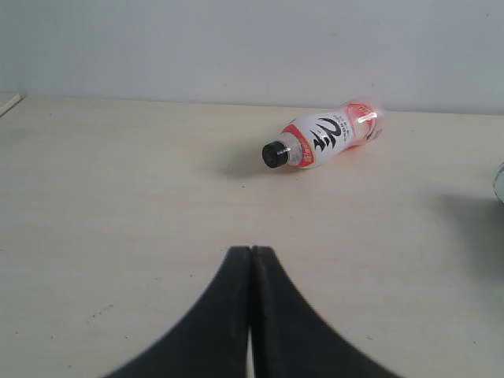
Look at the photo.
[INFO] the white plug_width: not visible
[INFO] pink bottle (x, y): (327, 134)
